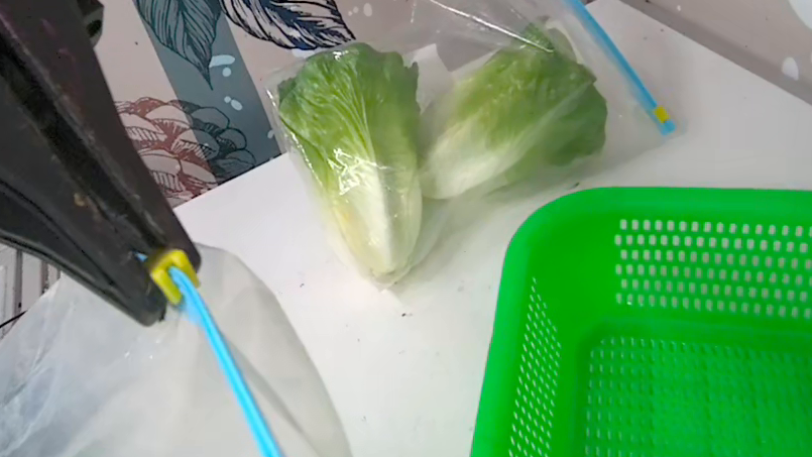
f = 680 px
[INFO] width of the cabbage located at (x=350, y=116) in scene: 0.10 m.
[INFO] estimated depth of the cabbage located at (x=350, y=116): 0.56 m.
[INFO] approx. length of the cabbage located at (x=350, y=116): 0.16 m.
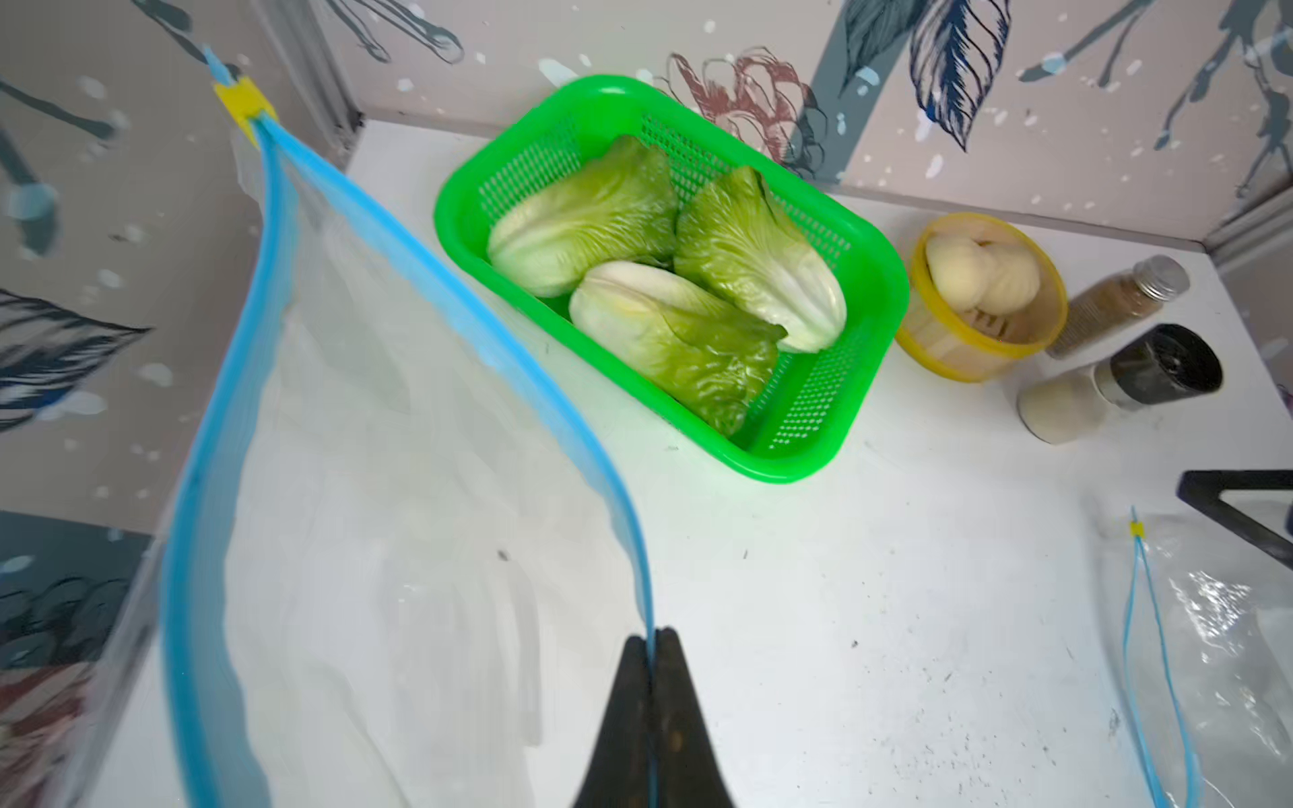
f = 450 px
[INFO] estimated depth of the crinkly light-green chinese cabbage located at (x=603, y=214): 0.39 m.
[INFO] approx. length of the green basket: 0.37 m.
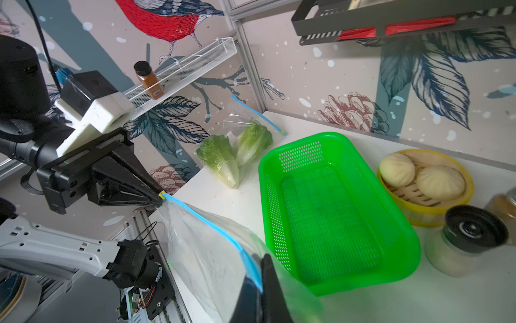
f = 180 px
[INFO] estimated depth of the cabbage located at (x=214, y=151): 0.62 m.
